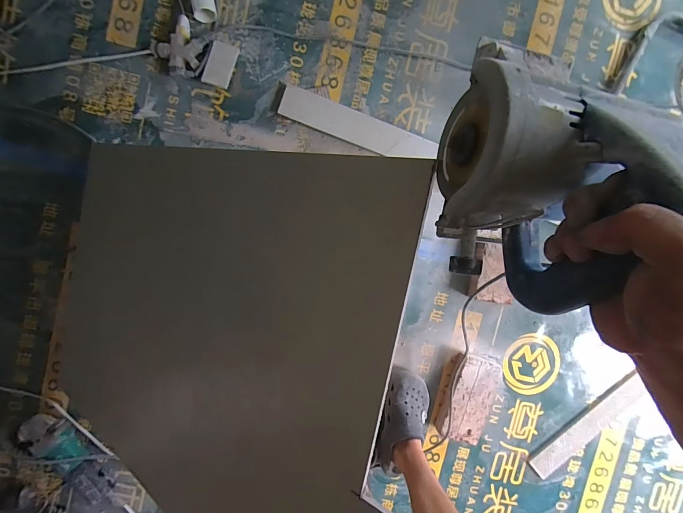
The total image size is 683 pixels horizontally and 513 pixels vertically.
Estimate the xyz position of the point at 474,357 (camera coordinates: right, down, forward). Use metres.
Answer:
(0.354, 0.269, 0.869)

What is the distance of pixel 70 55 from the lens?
2.514ft

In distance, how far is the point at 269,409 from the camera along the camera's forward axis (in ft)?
1.48

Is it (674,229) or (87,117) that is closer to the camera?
(674,229)

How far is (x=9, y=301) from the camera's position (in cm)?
79.4

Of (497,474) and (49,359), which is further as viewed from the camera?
(497,474)

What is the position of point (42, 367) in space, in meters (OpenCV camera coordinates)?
(-0.735, 0.272, 0.803)

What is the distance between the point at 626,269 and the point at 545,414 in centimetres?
92.1

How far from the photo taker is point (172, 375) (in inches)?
22.09

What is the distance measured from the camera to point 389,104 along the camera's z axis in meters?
0.82

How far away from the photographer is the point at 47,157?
2.318 ft

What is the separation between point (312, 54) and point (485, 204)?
731 millimetres

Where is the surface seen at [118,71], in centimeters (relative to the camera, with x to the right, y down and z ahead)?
(-52.4, -43.6, 77.0)

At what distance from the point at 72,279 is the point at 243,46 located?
0.69 metres

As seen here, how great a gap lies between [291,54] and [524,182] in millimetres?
743

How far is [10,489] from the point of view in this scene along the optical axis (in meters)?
0.80

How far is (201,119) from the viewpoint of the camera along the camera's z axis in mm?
791

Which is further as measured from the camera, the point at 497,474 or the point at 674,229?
the point at 497,474

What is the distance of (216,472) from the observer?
479 millimetres

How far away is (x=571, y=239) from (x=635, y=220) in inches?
1.67

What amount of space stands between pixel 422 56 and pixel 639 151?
75.0 cm

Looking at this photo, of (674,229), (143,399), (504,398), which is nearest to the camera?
(674,229)

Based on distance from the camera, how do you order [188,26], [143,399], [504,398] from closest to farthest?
[143,399] < [188,26] < [504,398]
